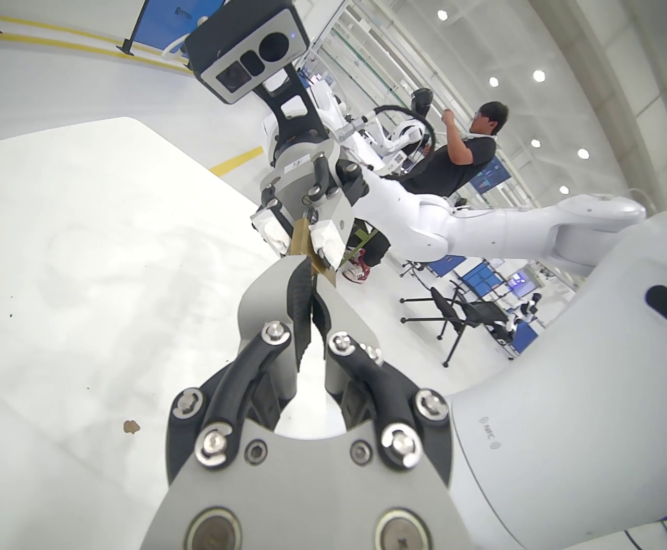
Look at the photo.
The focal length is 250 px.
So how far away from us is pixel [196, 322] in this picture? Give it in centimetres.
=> 33.5 centimetres
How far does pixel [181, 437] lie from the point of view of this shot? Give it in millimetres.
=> 65 millimetres
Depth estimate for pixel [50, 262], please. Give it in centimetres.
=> 25.6 centimetres
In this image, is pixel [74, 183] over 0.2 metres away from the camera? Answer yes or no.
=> yes
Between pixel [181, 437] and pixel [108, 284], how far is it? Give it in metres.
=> 0.308 metres
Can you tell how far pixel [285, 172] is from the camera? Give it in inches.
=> 7.7 inches
